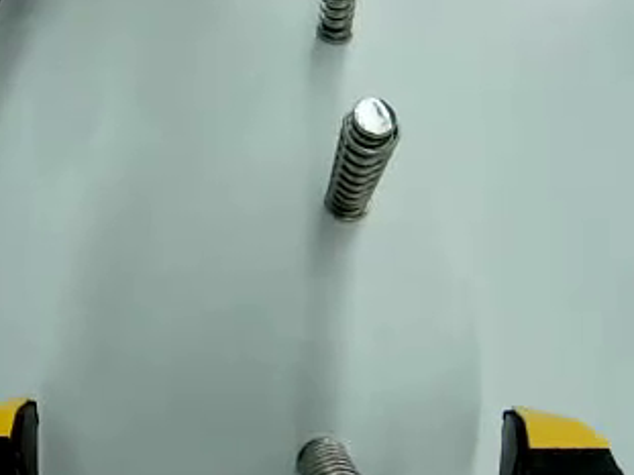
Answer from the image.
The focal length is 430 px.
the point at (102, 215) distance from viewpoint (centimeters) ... 15
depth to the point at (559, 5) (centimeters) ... 21
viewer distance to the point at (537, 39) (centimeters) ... 20
